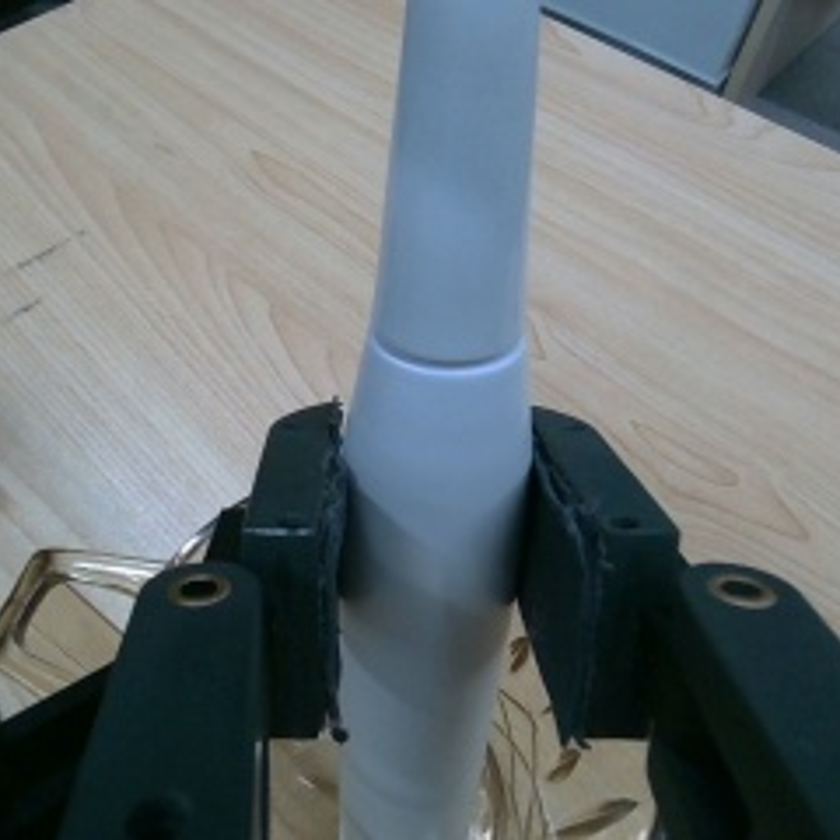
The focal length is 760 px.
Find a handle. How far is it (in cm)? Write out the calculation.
Position in the image: (446, 383)
Opposite edges: (348, 418), (530, 421)
Size in pixels = sqrt((530 - 348)**2 + (421 - 418)**2) = 182 px
Physical size ~ 2.1 cm
Depth = focal length * physical size / size in pixels = 760 * 2.1 / 182 = 8.8 cm
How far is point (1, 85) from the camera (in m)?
0.35
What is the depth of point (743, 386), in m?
0.26
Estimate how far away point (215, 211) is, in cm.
30.5
